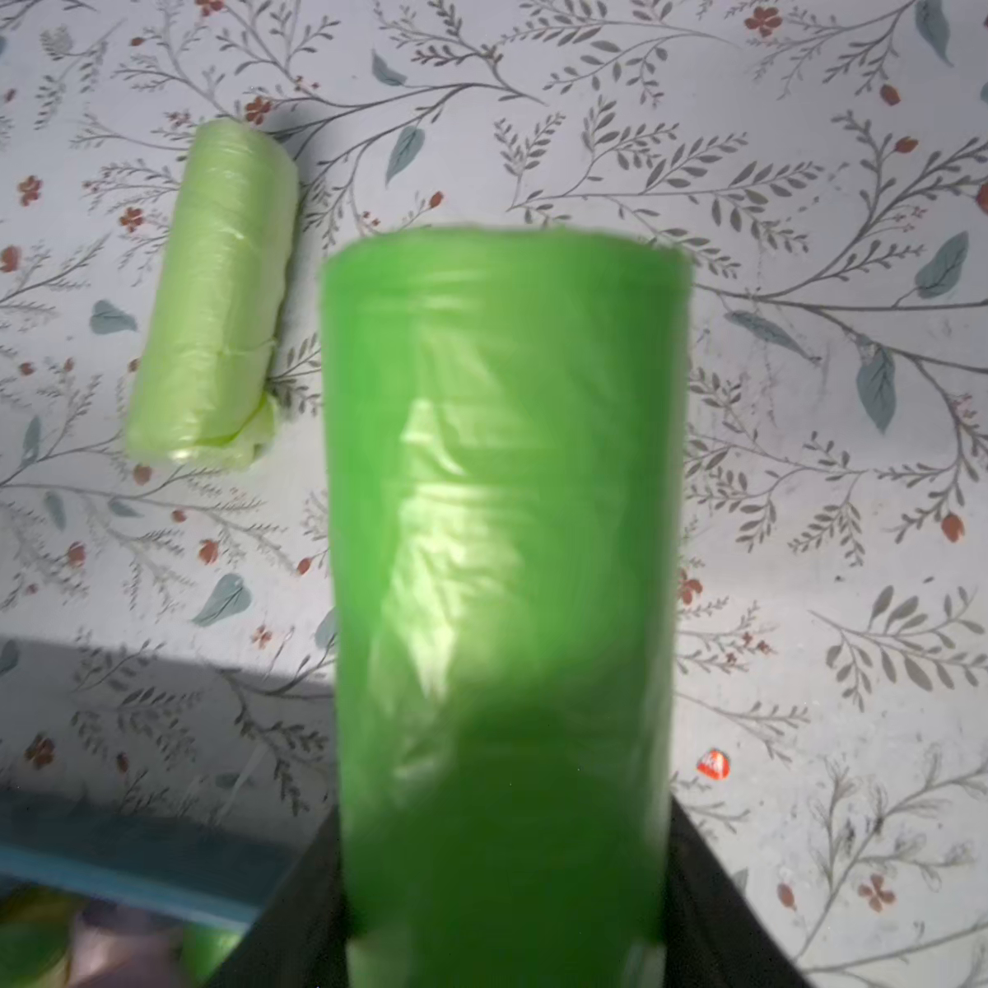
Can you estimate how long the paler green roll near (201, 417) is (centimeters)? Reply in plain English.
Somewhere around 14.0 centimetres.
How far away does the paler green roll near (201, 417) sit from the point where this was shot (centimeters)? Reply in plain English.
Around 23.4 centimetres.
